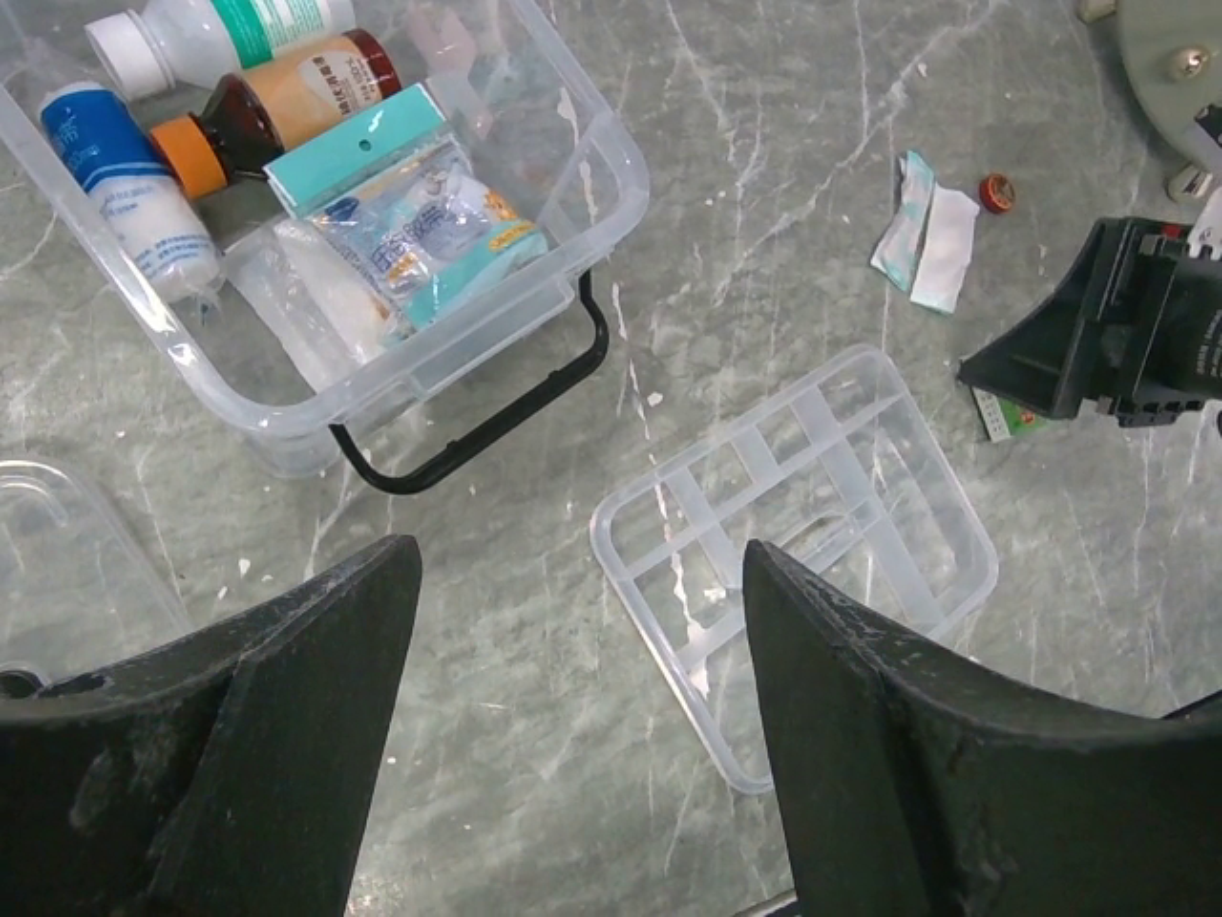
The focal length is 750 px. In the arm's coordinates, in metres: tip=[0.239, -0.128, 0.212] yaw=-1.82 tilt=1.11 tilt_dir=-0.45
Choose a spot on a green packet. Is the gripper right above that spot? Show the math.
Green packet: pixel (1007, 421)
Spot straight below the gripper: (450, 589)
Offset right in the picture ≈ 0.342 m
Offset up in the picture ≈ 0.109 m
Picture right, in the arm's axes = (cos(yaw), sin(yaw)) = (cos(-1.82), sin(-1.82)) = (-0.247, -0.969)
Picture up, in the arm's axes = (-sin(yaw), cos(yaw)) = (0.969, -0.247)
Move = offset right × picture right + offset up × picture up = 0.342 × (-0.247, -0.969) + 0.109 × (0.969, -0.247) = (0.021, -0.358) m
Goal = tip + move = (0.239, -0.128) + (0.021, -0.358) = (0.260, -0.486) m
Distance to move = √(0.021² + (-0.358)²) = 0.359 m
Lined up (within 0.02 m)? 0.359 ≥ 0.02, so no
